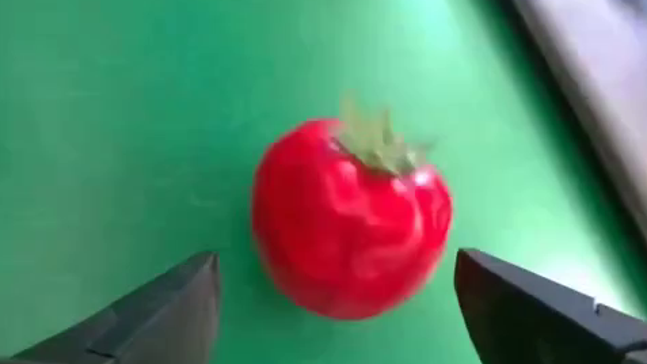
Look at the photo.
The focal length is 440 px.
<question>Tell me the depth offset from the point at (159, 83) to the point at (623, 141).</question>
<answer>85 mm</answer>
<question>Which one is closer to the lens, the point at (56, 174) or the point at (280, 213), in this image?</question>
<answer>the point at (280, 213)</answer>
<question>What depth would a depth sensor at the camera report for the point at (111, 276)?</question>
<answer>148 mm</answer>
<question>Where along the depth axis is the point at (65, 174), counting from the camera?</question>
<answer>156 mm</answer>
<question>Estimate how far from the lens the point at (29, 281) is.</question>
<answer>138 mm</answer>
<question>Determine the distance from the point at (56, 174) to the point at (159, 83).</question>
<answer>58 mm</answer>
